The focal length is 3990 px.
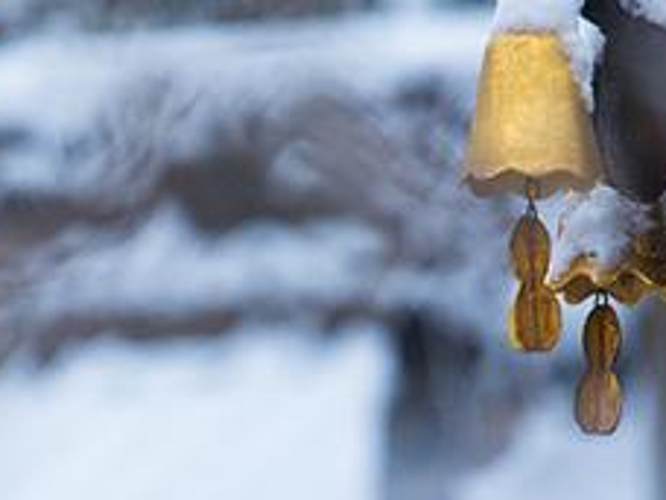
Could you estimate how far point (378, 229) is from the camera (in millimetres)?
13595

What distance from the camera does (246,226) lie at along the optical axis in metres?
13.8

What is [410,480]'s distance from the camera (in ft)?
44.3

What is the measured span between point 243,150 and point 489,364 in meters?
1.25

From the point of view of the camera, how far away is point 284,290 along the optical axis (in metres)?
14.1

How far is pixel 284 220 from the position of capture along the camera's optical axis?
13945mm

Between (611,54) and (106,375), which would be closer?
(611,54)

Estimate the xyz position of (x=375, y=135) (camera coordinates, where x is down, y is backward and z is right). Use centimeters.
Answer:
(-40, -1406, 15)

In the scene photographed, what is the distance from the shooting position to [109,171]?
1438cm

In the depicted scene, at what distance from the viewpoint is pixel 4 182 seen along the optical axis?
14.1 meters

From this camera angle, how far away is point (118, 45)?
50.3 feet

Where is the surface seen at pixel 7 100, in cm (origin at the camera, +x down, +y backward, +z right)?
(-54, -1444, -118)

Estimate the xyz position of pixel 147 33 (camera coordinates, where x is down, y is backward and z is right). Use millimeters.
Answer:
(-857, -15830, -735)

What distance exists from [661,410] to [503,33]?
8462 millimetres

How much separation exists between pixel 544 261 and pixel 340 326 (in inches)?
335

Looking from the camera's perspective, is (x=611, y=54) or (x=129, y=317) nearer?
(x=611, y=54)

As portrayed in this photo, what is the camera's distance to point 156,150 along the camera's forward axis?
14.3 metres

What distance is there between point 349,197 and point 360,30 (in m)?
0.95

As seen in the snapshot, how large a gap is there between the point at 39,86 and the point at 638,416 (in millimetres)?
2475

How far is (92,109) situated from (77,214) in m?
0.45
